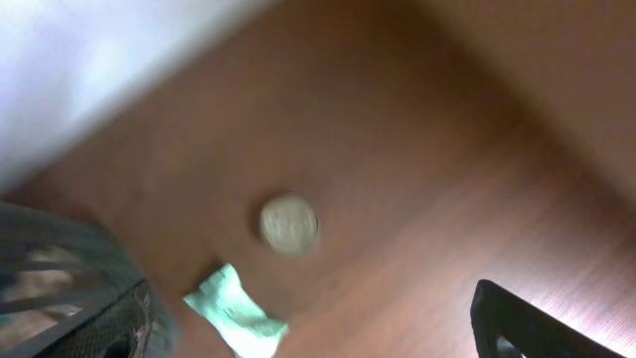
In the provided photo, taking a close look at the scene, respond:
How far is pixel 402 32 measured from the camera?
49.5cm

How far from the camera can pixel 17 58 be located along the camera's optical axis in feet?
1.177

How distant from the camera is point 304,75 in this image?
48.8 cm

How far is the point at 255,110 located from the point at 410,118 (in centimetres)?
22.8

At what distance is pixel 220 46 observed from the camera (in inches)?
19.89

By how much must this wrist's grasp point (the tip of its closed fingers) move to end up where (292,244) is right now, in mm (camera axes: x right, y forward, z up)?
(-28, 316, -49)

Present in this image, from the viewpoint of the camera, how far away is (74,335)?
0.064 metres

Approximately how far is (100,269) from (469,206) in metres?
0.494

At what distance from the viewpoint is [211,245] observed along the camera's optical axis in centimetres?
44.5

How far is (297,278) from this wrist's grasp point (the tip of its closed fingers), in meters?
0.351

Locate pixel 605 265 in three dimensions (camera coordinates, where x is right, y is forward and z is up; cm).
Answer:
(37.8, 41.5, -11.3)

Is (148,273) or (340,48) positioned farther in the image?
(340,48)

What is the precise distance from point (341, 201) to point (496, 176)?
218 mm

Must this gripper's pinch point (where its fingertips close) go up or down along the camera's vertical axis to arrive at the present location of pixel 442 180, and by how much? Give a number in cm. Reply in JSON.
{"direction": "up", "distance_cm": 3.1}

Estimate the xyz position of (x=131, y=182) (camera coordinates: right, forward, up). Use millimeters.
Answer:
(-268, 468, -7)

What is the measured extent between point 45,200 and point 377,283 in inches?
19.43

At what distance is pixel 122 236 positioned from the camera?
454 millimetres

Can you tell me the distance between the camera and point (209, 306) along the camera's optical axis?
1.268ft

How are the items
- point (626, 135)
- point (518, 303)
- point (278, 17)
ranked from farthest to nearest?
1. point (278, 17)
2. point (626, 135)
3. point (518, 303)

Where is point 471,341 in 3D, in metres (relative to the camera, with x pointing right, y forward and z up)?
(0.199, 0.406, -0.208)

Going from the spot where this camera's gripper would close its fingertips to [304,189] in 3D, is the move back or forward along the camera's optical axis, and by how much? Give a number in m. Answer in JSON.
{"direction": "forward", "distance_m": 0.359}

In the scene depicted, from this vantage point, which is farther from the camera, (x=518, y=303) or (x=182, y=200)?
(x=182, y=200)

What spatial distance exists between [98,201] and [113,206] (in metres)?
0.025

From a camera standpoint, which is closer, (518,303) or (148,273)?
(518,303)

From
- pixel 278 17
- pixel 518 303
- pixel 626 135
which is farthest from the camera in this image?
pixel 278 17

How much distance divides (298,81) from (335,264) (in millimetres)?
272

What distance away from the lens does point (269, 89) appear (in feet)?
1.595
